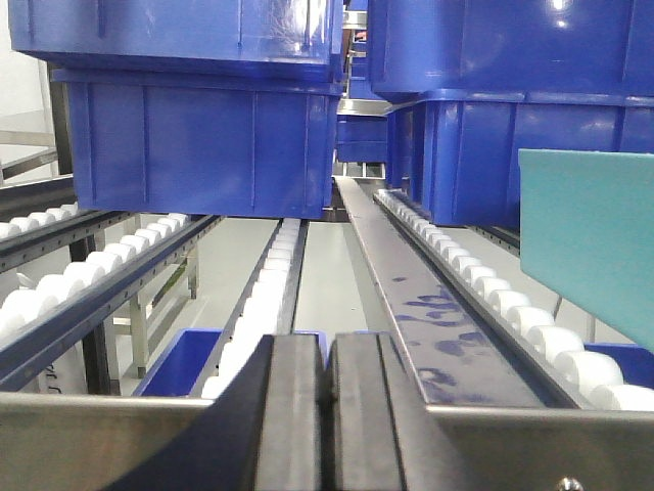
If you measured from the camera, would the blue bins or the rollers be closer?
the rollers
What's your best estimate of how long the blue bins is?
12.3 in
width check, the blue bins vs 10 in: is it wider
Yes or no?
no
